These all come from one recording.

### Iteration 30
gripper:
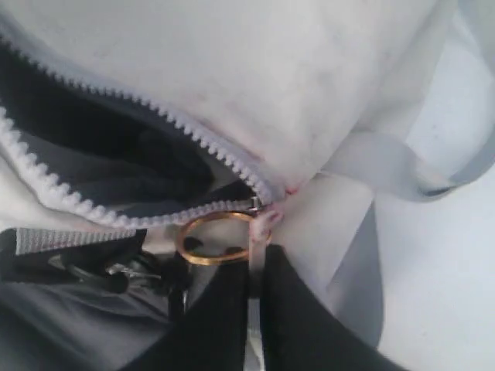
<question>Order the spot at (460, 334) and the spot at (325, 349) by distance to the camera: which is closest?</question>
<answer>the spot at (325, 349)</answer>

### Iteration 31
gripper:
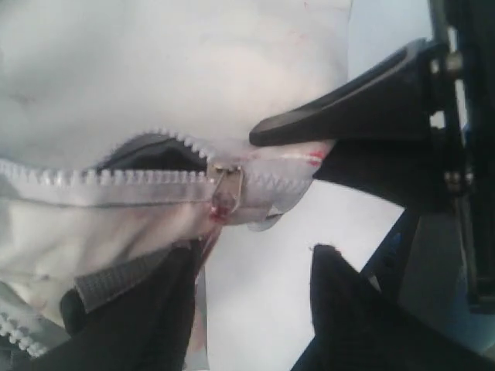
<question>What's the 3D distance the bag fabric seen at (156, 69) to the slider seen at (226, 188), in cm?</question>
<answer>about 16.6cm</answer>
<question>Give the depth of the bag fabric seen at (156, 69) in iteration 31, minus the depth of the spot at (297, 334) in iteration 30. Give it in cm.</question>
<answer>19.4cm</answer>
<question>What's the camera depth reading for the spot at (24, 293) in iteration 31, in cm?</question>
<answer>about 10.8cm</answer>
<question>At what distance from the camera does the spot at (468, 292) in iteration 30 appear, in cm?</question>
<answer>about 27.4cm</answer>
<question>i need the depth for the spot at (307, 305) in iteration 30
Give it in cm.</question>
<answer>about 8.2cm</answer>
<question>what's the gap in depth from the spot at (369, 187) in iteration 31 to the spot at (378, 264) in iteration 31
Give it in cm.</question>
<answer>about 34.9cm</answer>
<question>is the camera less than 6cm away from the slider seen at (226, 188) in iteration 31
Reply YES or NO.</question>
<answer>NO</answer>
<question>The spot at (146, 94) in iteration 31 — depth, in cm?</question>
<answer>about 26.1cm</answer>
